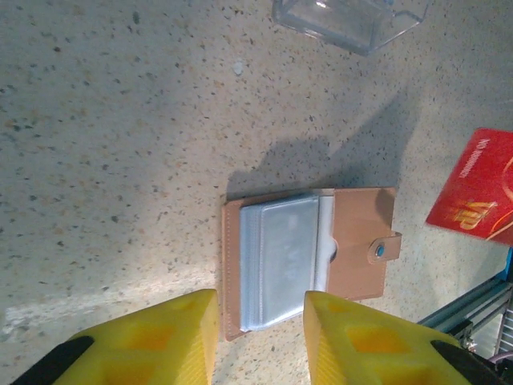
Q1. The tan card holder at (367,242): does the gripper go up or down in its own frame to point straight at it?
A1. down

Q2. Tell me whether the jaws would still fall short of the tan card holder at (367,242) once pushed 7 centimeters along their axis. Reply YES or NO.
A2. YES

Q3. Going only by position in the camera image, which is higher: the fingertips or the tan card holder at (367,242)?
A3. the tan card holder at (367,242)

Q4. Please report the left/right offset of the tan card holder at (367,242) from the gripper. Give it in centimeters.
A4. 9.3 centimeters right

